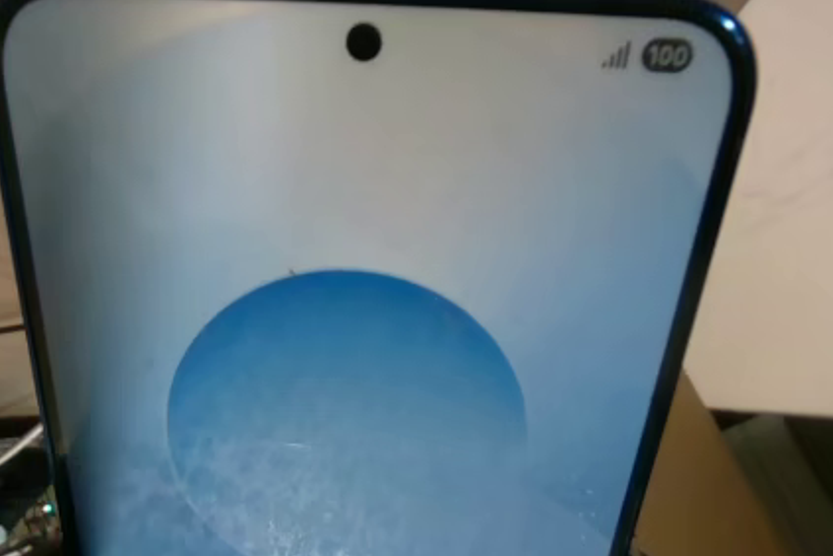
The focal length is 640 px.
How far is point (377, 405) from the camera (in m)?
0.077
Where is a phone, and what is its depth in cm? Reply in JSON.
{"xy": [367, 200], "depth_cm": 6.8}
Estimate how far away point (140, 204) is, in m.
0.069
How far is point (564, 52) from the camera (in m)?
0.062
